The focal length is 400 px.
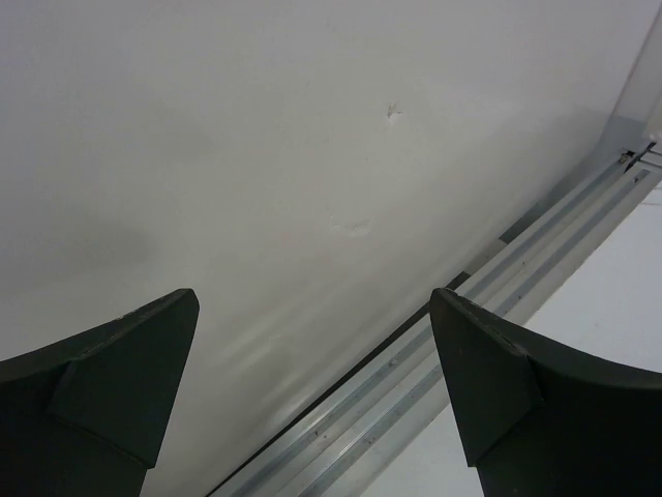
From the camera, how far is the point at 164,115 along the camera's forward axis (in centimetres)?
14.3

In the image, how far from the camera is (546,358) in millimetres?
80

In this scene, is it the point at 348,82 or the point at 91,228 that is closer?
the point at 91,228

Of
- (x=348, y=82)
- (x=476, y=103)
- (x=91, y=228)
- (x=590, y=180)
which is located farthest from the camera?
(x=590, y=180)

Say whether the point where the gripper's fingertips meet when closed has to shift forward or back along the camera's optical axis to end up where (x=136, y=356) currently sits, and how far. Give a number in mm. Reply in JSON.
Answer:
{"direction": "back", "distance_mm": 45}

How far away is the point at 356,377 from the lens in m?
0.304

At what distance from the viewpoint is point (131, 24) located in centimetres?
12.2

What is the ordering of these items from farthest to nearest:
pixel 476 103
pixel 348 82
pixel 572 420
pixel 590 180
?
pixel 590 180
pixel 476 103
pixel 348 82
pixel 572 420

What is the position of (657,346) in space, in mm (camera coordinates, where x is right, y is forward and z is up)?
(236, 282, -65)

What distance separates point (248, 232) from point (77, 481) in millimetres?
132

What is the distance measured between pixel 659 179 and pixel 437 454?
399mm

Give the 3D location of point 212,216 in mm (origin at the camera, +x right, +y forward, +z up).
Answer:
(-49, 180, 17)

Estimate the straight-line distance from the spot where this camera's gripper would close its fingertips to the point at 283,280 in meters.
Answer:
0.089

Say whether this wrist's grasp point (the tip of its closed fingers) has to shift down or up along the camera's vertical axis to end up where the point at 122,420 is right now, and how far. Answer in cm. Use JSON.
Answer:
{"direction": "down", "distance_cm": 2.4}

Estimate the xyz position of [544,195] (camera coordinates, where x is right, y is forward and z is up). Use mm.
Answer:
(274, 496, 73)

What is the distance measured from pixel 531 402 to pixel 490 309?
266mm

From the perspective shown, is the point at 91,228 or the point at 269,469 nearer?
the point at 91,228

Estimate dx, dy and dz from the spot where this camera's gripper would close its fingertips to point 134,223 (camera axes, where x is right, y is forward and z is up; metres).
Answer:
(-0.069, 0.007, 0.029)

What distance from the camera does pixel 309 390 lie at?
1.054 ft

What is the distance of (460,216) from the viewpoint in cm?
36.2

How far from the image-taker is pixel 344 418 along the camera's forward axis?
27.8 centimetres

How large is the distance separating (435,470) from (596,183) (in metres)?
0.386

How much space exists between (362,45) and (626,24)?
395 mm

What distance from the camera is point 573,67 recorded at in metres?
0.373

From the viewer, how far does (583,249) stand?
36.4cm

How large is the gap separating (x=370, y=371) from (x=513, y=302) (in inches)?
5.12

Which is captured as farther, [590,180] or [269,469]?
[590,180]
